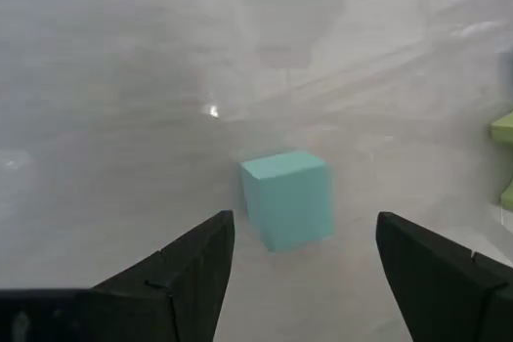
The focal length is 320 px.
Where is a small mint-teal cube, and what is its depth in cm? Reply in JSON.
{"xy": [288, 198], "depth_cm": 11.6}
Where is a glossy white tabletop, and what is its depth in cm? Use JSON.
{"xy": [109, 137], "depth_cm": 11.7}
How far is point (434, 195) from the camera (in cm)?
18.4
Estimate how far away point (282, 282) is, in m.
0.159
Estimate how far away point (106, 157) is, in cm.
11.8
